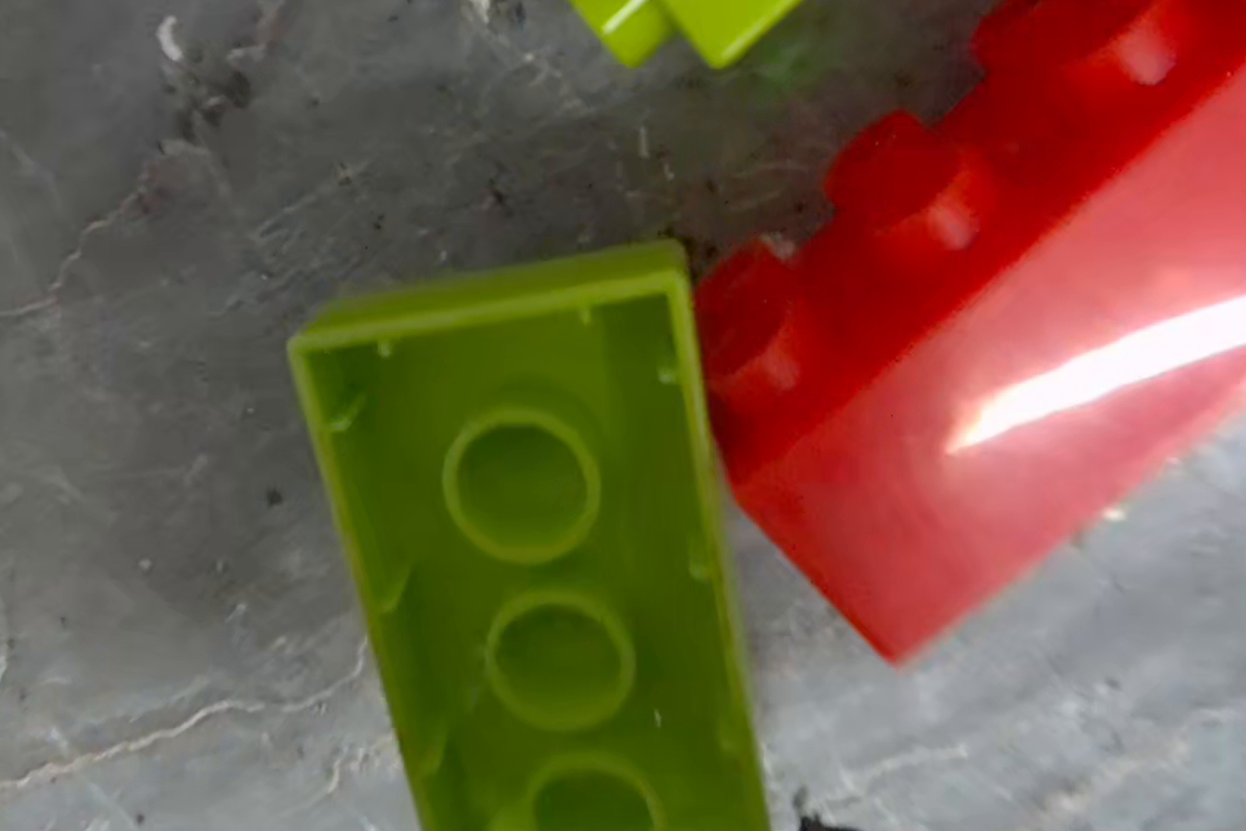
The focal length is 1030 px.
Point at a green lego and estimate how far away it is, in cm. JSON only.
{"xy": [507, 413], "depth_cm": 8.5}
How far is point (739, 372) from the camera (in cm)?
7.9
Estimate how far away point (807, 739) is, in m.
0.123
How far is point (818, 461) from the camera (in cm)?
7.7
